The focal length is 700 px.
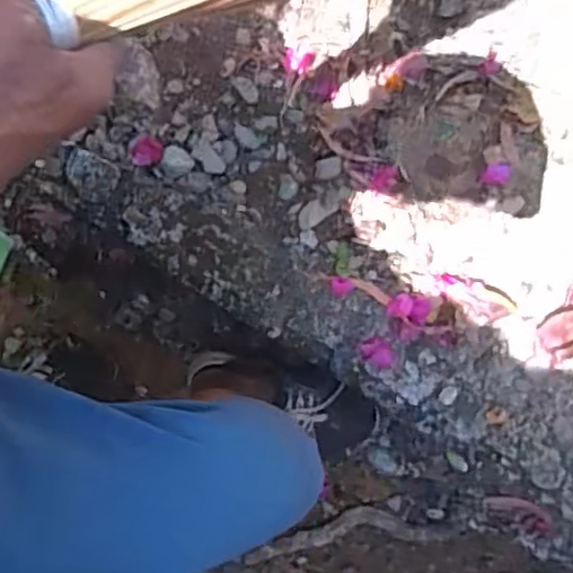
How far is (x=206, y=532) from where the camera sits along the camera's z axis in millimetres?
448

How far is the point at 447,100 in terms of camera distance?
0.84m

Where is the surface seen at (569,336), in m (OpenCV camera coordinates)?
(0.321, 0.054, 0.825)

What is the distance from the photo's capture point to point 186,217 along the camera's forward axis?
786 millimetres

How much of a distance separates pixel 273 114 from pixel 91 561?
538mm

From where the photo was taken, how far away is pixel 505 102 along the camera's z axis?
83.3cm

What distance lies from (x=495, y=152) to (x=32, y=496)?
65.0 centimetres

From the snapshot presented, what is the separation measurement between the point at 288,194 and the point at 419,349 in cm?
23.1

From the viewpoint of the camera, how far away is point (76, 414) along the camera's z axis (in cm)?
46.9

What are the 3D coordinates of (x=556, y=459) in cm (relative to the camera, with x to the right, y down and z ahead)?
(31.0, 19.6, 84.6)

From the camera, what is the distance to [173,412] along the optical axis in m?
0.48

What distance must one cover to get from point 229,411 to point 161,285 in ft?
1.56

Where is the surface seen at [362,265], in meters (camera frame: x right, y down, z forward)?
(0.087, -0.027, 0.820)

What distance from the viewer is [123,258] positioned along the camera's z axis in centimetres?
95.3

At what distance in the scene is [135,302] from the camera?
95.5 centimetres

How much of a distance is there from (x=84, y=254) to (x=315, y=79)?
393mm

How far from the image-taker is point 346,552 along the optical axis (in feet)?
4.37

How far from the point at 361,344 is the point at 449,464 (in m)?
0.32
